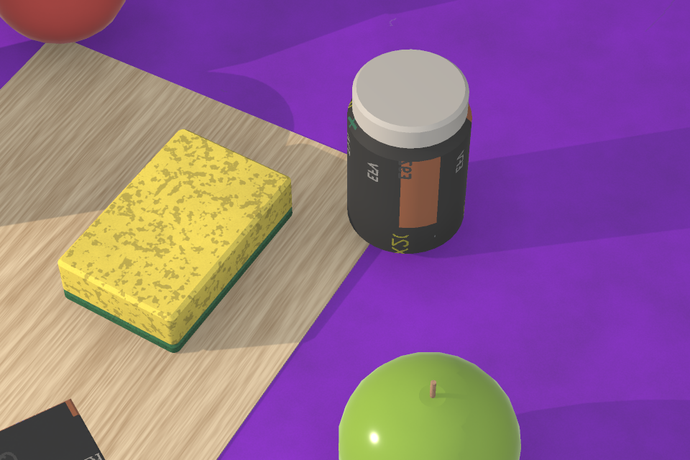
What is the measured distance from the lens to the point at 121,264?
80.8cm

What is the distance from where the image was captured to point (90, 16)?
914 millimetres

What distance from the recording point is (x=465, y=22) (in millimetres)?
965

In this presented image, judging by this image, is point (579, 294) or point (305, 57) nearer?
point (579, 294)

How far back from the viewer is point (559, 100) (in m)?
0.923

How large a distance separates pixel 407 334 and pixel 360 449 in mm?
123

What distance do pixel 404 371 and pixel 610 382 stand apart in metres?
0.135

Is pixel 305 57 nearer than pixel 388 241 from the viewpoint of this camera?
No

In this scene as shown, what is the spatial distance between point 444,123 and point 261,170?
117mm

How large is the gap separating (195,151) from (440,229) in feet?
0.450

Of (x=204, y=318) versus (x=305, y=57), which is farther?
(x=305, y=57)

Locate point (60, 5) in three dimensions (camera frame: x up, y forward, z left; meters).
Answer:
(0.125, 0.902, 0.159)

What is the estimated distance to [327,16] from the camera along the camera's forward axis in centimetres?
96.8

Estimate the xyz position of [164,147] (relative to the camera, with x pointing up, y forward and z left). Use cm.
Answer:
(4.4, 85.9, 9.6)

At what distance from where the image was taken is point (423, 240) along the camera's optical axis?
32.88 inches

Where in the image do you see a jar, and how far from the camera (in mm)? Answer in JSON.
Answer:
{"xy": [407, 151], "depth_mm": 787}

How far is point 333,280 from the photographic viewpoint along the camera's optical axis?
0.838 meters

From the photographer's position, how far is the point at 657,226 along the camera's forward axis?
86.3 centimetres
